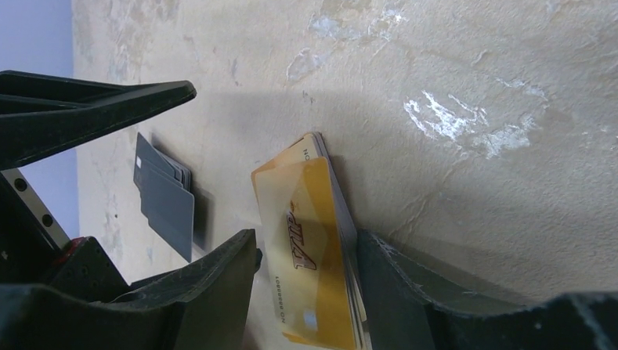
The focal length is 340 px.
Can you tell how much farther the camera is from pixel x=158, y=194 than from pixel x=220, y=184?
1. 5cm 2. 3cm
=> 1. 5cm
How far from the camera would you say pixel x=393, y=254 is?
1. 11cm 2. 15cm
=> 1. 11cm
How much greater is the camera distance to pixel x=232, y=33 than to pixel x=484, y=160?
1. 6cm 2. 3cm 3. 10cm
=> 3. 10cm
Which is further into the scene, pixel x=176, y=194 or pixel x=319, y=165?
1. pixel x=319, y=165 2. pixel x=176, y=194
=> 2. pixel x=176, y=194
